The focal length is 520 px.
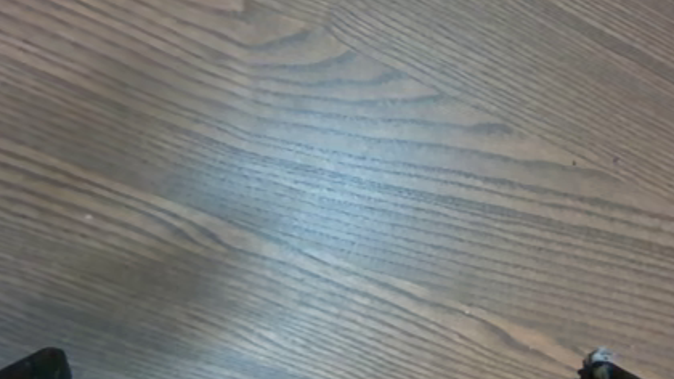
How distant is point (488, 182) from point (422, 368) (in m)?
0.126

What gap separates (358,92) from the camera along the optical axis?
31.8 cm

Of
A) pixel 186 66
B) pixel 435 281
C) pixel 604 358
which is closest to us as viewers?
pixel 186 66

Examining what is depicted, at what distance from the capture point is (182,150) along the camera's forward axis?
0.290 meters

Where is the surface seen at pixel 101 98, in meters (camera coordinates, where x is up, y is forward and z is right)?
(0.049, 0.279, -0.127)

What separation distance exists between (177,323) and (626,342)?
30.7cm

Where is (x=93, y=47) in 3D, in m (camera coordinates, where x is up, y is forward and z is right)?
(0.076, 0.279, -0.131)

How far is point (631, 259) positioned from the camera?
1.210 ft

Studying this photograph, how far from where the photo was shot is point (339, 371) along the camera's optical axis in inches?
12.26

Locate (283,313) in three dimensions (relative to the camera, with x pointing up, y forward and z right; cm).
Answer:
(-7.3, 30.3, -3.1)

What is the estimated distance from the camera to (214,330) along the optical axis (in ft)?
0.960

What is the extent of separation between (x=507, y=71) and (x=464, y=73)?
32 millimetres

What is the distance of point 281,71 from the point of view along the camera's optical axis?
305mm

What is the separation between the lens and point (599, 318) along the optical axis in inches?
14.22

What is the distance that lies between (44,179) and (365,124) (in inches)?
7.10

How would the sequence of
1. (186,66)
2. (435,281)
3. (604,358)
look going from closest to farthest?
(186,66), (435,281), (604,358)

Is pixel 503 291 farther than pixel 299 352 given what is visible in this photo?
Yes

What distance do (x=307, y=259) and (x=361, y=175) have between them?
6.0 cm

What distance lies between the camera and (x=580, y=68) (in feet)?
1.181

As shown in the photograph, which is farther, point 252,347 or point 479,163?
point 479,163

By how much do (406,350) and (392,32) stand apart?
19.7cm

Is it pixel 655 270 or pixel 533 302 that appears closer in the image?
pixel 533 302

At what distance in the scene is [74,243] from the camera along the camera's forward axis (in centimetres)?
27.4
